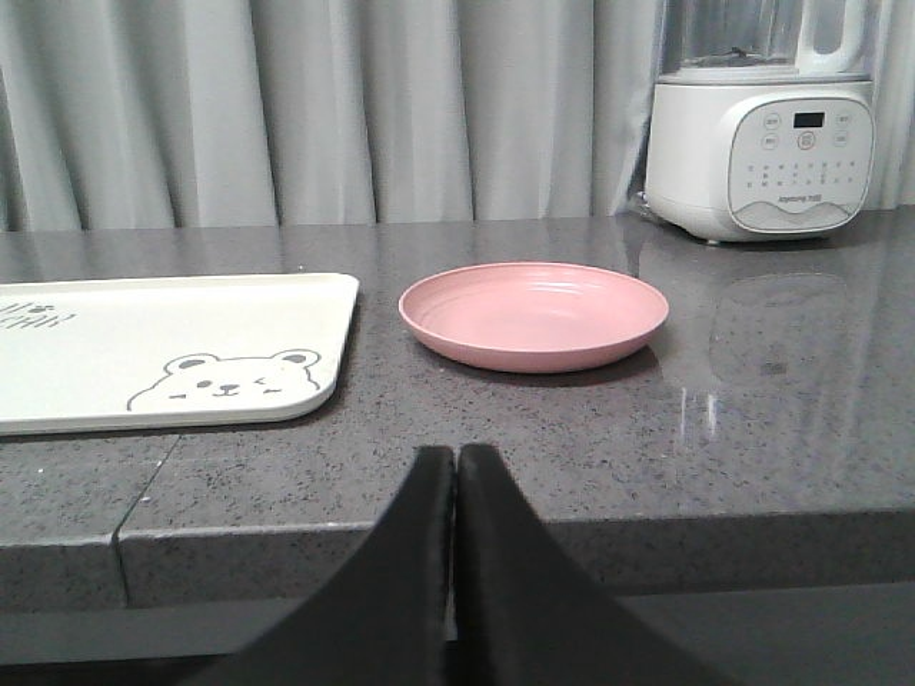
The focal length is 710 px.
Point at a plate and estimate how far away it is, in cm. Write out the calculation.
Location: (535, 317)
Opposite edges: (403, 317), (665, 317)
Span in the image = 665 - 403 = 262 px
Real span ≈ 18.9 cm
Depth = focal length × real span / span in the image = 710 × 18.9 / 262 = 51.2 cm
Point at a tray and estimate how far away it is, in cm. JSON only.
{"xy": [119, 353], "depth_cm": 51.3}
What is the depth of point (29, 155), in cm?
87.9
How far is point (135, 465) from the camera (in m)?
0.378
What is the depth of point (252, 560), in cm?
32.9
